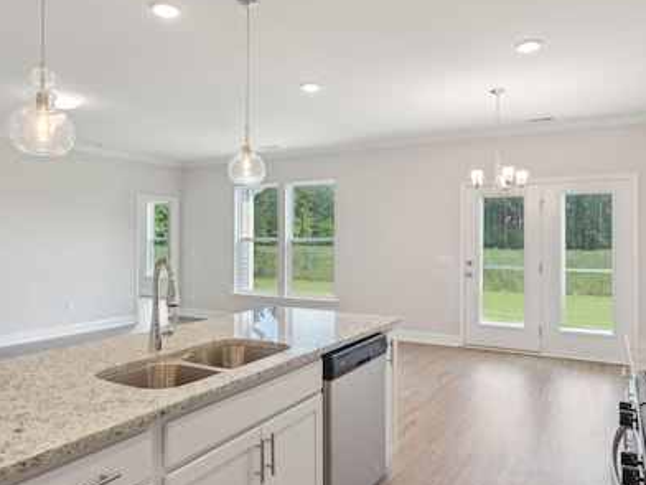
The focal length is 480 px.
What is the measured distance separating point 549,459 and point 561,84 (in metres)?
2.99

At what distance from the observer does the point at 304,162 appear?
7.15 m

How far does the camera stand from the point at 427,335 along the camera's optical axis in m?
6.05

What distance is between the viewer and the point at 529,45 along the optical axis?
3.24 m

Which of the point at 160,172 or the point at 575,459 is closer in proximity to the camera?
the point at 575,459

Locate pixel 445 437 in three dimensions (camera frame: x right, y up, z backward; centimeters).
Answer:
(84, -133, -318)

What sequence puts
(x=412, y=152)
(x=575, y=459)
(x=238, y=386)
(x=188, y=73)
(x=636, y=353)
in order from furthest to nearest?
(x=412, y=152), (x=188, y=73), (x=575, y=459), (x=636, y=353), (x=238, y=386)

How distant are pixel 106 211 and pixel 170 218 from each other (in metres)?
1.33

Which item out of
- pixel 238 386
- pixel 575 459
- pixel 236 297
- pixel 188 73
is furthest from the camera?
pixel 236 297

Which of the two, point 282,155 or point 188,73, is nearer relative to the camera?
point 188,73

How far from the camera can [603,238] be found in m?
5.08

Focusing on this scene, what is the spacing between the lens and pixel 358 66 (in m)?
3.68

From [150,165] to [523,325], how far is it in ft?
19.9

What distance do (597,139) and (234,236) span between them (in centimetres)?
531

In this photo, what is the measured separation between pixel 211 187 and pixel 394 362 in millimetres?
6038

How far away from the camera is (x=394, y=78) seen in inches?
155

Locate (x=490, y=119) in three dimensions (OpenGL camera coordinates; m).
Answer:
(1.84, 1.34, -5.19)

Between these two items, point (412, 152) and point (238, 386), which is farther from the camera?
point (412, 152)

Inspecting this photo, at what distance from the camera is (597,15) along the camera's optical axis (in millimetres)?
2807

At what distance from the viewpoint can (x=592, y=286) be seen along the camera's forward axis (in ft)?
16.8

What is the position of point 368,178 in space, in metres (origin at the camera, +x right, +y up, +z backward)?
(0.64, 0.87, -6.56)

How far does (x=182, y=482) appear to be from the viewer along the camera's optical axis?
138cm

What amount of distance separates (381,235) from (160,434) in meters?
5.30
